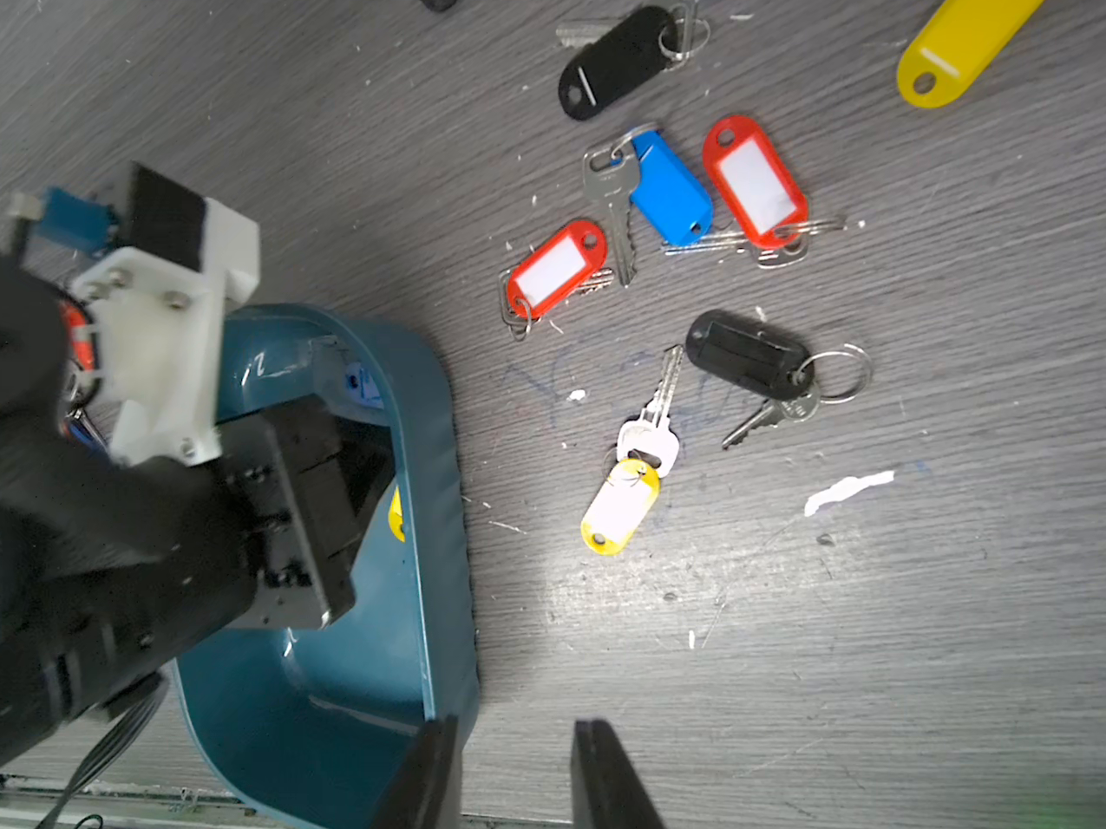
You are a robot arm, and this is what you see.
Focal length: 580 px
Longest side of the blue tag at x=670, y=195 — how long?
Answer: 37 mm.
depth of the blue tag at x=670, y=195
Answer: 225 mm.
